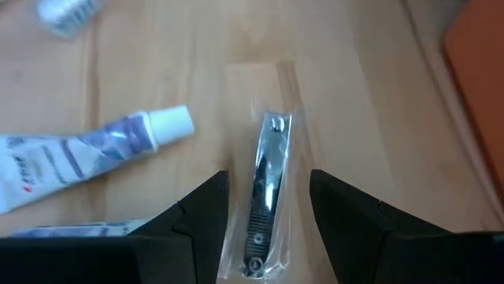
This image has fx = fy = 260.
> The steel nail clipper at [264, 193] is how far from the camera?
Approximately 12.4 cm
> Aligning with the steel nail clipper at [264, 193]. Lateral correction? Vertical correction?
Left: 0.4 cm; down: 1.1 cm
